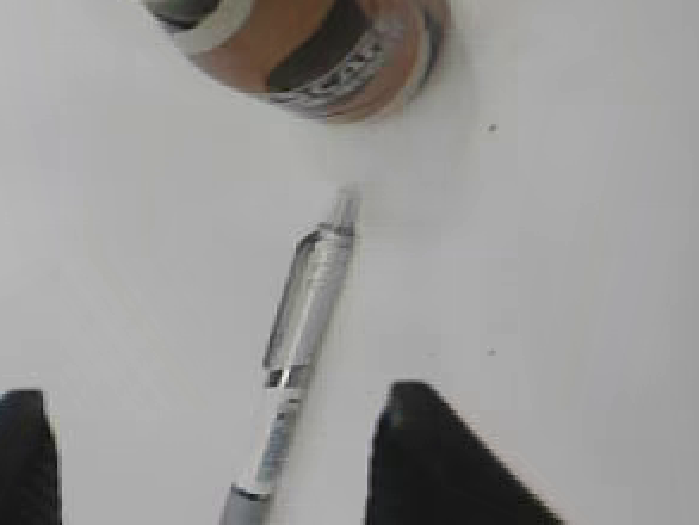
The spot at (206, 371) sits 0.37 m from the camera.
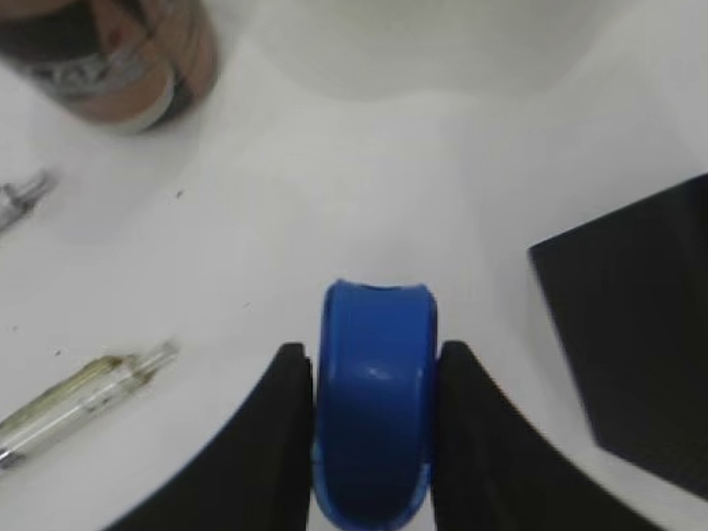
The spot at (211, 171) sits 0.23 m from the camera.
